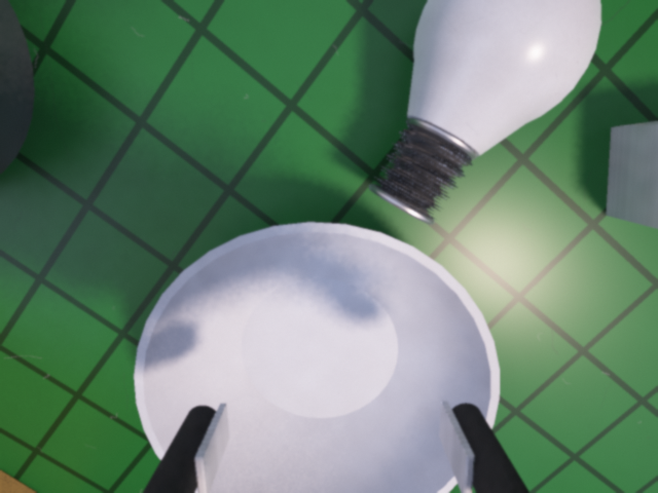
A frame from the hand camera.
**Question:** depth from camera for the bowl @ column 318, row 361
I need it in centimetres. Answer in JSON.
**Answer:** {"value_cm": 16.6}

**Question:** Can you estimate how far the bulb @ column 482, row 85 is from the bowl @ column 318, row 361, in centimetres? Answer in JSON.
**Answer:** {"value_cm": 12.3}

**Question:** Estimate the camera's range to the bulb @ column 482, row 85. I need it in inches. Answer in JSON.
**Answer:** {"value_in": 3.9}

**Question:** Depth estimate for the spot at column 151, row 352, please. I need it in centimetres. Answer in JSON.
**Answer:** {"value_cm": 13.2}

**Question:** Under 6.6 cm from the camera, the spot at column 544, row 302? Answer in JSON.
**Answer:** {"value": false}

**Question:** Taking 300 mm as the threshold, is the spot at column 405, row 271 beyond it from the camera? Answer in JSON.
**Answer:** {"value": false}

